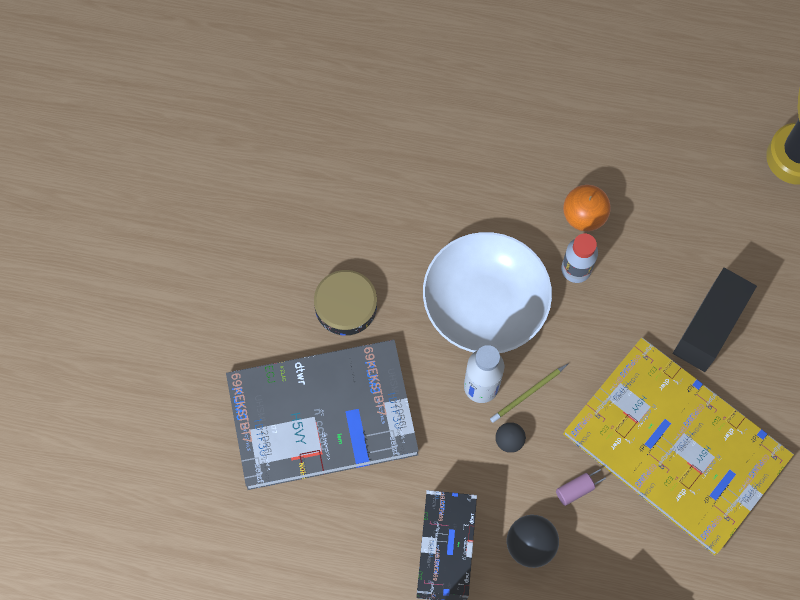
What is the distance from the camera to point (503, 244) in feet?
6.436

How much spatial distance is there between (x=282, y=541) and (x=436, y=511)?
21.4 cm

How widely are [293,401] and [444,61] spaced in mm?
555

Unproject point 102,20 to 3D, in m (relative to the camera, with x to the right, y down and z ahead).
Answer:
(-0.436, -0.409, 2.101)

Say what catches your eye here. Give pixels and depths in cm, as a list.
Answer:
- ball [532,541]: 179.2 cm
- charger [576,488]: 185.4 cm

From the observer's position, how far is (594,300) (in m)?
1.965

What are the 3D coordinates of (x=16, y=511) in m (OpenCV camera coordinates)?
(-0.499, 0.275, 1.868)

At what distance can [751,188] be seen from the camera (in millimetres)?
2019

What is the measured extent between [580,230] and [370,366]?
0.348 metres

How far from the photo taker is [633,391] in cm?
190.6

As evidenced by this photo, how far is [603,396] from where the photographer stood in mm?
1904

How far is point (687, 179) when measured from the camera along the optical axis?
79.66 inches

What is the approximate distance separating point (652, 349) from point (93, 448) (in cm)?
75.6

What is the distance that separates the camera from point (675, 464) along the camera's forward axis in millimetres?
1875

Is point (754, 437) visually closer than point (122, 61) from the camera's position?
Yes

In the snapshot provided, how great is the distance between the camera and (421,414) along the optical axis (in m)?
1.912
